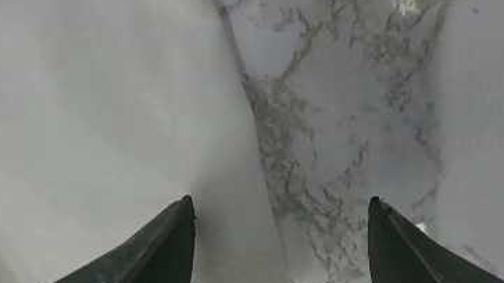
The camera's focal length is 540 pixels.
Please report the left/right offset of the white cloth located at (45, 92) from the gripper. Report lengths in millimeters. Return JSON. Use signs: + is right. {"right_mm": -69}
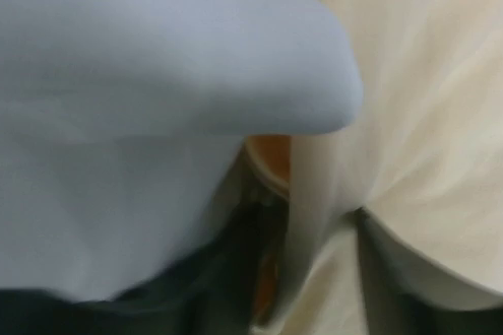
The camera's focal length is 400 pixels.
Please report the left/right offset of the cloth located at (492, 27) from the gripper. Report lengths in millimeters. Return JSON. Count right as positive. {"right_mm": 70}
